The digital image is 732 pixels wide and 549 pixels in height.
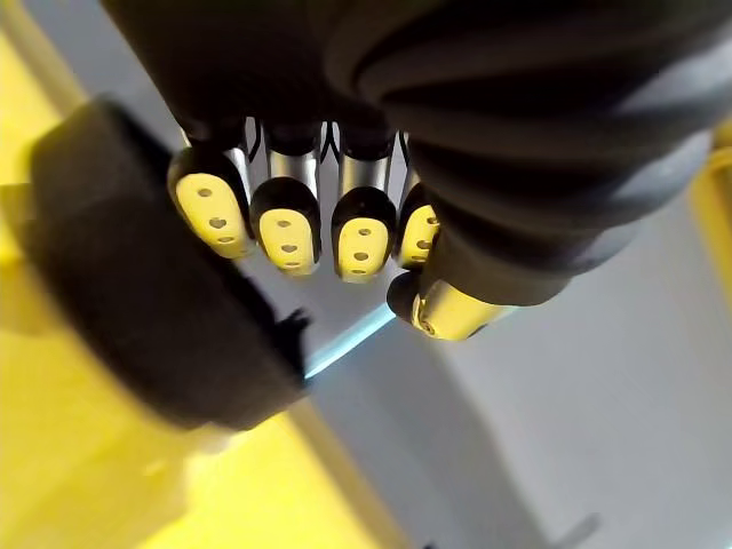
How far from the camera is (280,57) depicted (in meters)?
0.063

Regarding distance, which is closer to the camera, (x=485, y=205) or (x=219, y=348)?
(x=485, y=205)

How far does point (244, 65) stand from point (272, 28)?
1.0cm

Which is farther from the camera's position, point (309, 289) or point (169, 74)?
point (309, 289)

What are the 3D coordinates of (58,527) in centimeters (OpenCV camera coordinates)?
(-8.8, 6.8, 9.6)

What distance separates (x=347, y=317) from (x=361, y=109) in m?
0.693

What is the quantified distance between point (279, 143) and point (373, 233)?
0.143 feet

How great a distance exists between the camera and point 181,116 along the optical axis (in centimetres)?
7.8

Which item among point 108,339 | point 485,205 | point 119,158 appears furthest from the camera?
point 119,158

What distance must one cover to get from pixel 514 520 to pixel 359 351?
0.587m

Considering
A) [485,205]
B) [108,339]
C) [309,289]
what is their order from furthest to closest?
[309,289] → [108,339] → [485,205]

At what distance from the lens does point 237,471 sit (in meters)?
0.148

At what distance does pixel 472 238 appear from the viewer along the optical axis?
0.234ft

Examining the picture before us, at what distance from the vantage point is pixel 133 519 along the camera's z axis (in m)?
0.106

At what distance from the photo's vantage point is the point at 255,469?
0.137 metres

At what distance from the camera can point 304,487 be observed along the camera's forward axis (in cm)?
20.4

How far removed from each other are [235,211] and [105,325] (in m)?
0.045

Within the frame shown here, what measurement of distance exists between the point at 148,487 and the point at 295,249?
0.087 metres

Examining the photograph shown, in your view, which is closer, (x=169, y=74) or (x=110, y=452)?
(x=169, y=74)

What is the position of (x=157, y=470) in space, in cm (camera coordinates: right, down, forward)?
(-6.9, 5.8, 11.0)

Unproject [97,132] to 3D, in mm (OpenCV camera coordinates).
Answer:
(-100, -56, 126)

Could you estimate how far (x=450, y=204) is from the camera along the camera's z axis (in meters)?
0.069

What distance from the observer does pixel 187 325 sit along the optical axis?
0.094m
